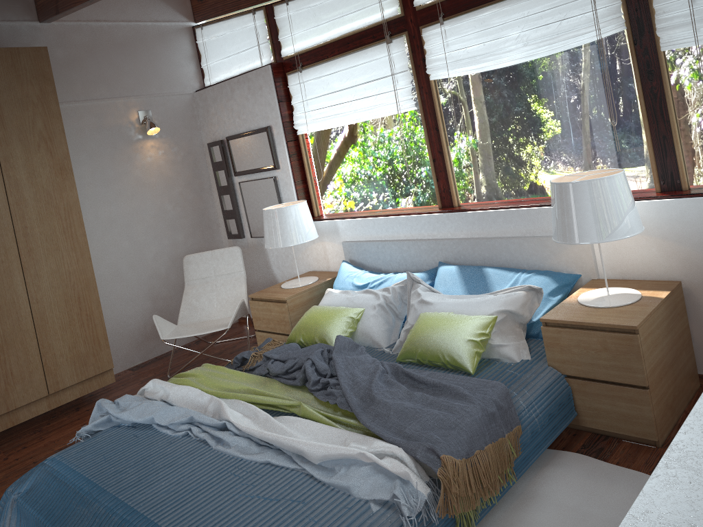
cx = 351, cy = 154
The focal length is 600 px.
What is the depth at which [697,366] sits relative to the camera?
289 centimetres

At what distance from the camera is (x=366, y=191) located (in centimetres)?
443

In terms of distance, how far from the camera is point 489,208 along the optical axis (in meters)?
3.58

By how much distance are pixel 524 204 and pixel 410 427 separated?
65.9 inches

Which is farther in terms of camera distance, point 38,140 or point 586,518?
point 38,140

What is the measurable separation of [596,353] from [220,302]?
3.11 meters

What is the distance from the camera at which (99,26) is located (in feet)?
16.5

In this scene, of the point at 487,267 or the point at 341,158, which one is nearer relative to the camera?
the point at 487,267

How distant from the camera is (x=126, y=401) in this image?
3034mm

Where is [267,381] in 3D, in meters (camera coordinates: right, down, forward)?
(-0.42, 1.13, 2.99)

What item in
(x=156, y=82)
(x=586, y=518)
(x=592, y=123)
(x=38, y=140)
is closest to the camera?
(x=586, y=518)

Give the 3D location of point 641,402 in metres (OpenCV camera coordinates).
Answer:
(1.19, 1.01, 2.45)

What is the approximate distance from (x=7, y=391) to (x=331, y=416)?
244 centimetres

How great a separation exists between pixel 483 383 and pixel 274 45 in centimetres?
328

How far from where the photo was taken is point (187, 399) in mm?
2997

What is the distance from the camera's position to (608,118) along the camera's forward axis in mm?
3132

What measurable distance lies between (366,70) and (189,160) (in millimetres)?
2129

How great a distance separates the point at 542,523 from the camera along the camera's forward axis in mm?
2115

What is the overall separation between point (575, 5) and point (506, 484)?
2.29 metres

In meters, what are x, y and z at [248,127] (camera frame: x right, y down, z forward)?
(-0.87, -0.23, 5.07)

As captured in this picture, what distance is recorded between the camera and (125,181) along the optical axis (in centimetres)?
504

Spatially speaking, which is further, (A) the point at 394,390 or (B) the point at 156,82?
(B) the point at 156,82

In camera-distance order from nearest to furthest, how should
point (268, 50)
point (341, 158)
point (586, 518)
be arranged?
point (586, 518) → point (341, 158) → point (268, 50)
